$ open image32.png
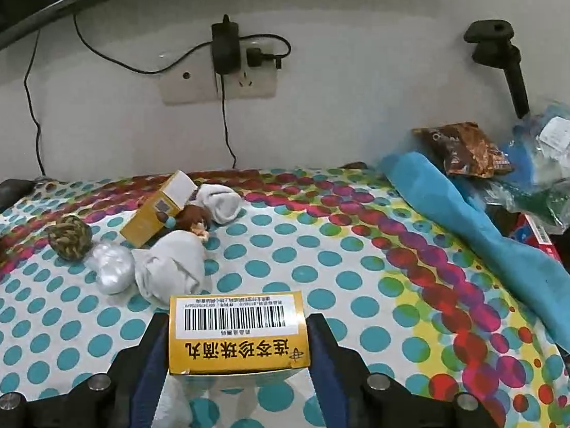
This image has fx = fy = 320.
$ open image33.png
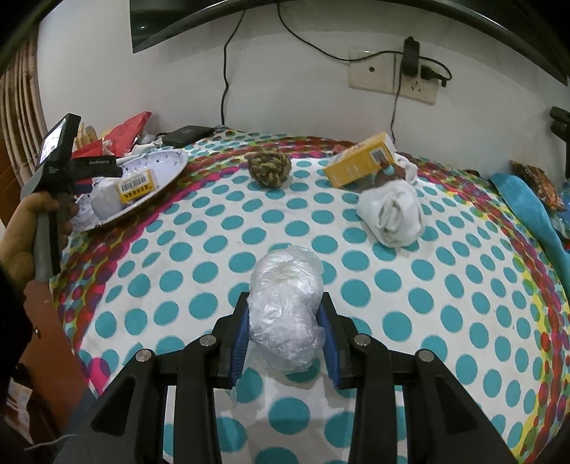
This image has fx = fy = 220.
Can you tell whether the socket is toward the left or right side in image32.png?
left
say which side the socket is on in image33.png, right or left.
right
